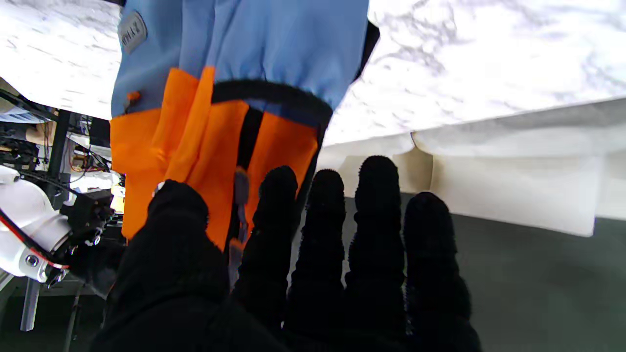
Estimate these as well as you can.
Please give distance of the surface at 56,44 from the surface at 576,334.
They're about 93.7 cm apart.
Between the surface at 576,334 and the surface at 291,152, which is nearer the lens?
The closer one is the surface at 291,152.
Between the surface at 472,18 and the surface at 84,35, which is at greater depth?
The more distant is the surface at 84,35.
